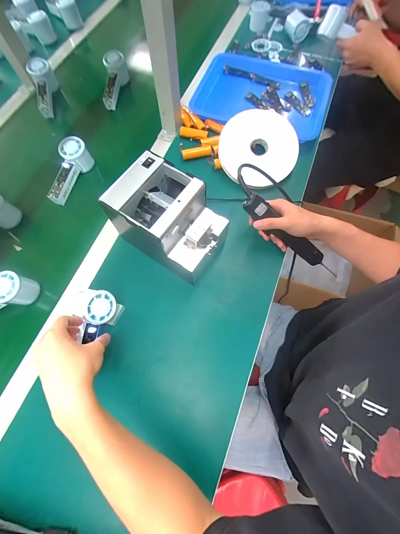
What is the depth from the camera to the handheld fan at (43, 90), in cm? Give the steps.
Opposite edges: (34, 57), (53, 118)
True size across the view ~ 17.1 cm
Size in pixels = sqrt((53 - 34)**2 + (118 - 57)**2) = 64 px
Focal length ~ 240 px
Distance from the camera = focal length * true size / size in pixels = 240 * 17.1 / 64 = 64.1 cm
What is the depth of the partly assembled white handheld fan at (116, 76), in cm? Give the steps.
Opposite edges: (114, 49), (114, 110)
True size across the view ~ 16.7 cm
Size in pixels = 110 - 49 = 61 px
Distance from the camera = focal length * true size / size in pixels = 240 * 16.7 / 61 = 65.7 cm
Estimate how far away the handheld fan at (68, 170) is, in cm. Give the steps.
Opposite edges: (77, 136), (62, 206)
True size across the view ~ 16.2 cm
Size in pixels = sqrt((77 - 62)**2 + (206 - 136)**2) = 72 px
Distance from the camera = focal length * true size / size in pixels = 240 * 16.2 / 72 = 54.0 cm
